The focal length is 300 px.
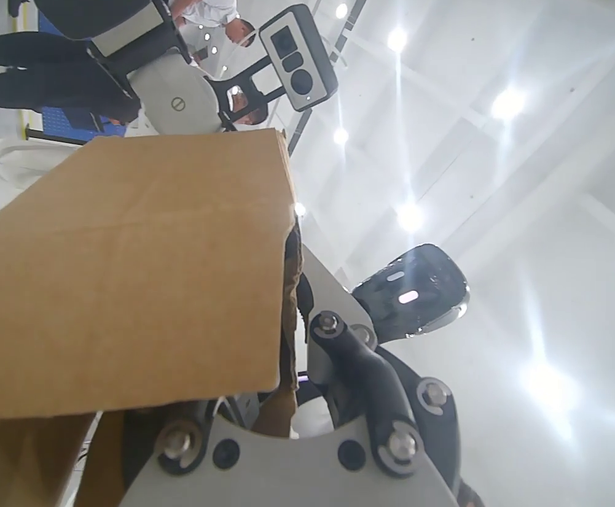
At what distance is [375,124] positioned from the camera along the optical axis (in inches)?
187.98

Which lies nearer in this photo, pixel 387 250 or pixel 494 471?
pixel 494 471

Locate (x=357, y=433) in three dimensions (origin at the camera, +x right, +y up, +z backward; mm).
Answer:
(11, -38, -62)

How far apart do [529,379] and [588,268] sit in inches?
51.96

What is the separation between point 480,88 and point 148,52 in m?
4.63

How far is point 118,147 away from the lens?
0.361 feet

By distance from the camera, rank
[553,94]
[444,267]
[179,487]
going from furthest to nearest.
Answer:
[553,94] → [444,267] → [179,487]

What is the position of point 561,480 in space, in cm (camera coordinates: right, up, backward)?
(248.4, -222.1, -275.0)

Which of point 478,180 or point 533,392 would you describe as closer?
point 533,392

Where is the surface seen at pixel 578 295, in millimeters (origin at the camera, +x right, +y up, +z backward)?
(2790, -433, -3014)

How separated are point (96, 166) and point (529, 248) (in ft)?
13.81

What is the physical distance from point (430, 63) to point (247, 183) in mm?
5132

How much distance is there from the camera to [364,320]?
0.332 ft

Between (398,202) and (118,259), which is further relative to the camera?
(398,202)

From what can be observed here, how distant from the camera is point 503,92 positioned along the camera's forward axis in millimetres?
3586

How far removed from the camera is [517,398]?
3260mm

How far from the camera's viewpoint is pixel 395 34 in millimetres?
4318

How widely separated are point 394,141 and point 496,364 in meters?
3.33

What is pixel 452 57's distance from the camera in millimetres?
3881

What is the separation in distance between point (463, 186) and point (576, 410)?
108.21 inches

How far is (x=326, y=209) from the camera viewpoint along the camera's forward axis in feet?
17.73

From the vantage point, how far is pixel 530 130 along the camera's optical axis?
11.297 feet

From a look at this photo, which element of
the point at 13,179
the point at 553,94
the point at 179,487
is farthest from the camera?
the point at 553,94
